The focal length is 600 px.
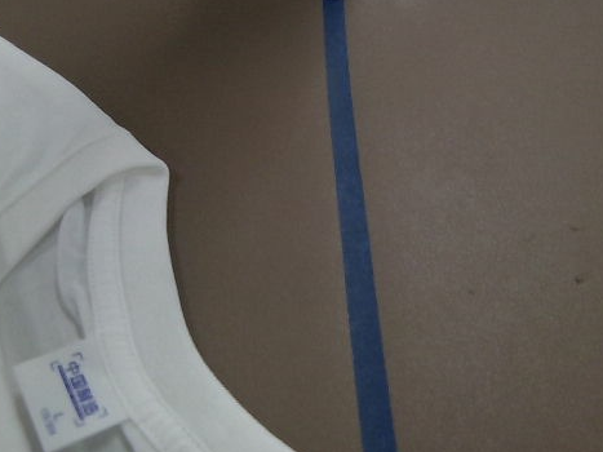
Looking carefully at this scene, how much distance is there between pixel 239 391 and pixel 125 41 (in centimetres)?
17.9

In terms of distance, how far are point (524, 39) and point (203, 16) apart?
5.93 inches

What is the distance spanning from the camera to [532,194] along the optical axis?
0.742ft

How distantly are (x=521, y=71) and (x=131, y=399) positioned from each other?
8.21 inches

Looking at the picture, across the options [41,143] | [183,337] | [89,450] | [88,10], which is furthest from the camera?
[88,10]

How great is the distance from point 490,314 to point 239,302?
84 mm

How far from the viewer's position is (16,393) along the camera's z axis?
0.600 ft

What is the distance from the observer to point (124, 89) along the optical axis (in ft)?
0.860

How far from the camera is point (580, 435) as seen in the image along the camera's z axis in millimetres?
175

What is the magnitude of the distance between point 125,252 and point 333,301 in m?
0.077

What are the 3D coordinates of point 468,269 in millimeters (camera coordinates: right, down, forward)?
(58, 15, 209)

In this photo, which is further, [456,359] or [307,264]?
[307,264]

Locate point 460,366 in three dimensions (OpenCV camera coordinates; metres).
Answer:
(0.050, 0.044, 0.188)

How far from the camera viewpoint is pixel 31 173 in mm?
235

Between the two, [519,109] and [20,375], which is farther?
[519,109]

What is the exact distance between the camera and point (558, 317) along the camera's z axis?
197 millimetres

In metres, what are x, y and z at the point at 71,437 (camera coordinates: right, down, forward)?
(-0.068, 0.063, 0.175)

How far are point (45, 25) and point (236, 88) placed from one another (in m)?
0.105

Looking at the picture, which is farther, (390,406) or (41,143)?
(41,143)

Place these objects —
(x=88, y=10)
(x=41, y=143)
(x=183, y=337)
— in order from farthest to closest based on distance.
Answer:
1. (x=88, y=10)
2. (x=41, y=143)
3. (x=183, y=337)

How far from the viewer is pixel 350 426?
0.178 metres

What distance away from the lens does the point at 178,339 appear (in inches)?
7.66

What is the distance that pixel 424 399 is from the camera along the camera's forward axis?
18.2 centimetres
